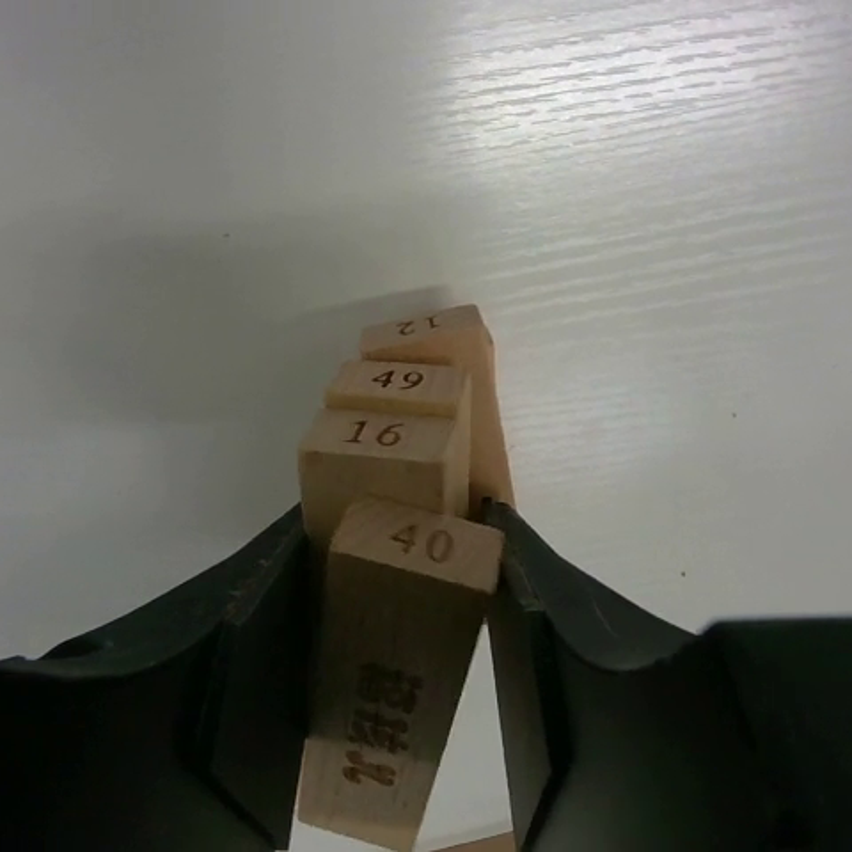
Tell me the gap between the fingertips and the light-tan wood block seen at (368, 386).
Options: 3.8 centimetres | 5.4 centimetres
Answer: 3.8 centimetres
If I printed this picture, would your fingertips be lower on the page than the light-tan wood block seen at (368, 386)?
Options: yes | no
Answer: yes
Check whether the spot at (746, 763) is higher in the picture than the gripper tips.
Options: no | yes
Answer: no
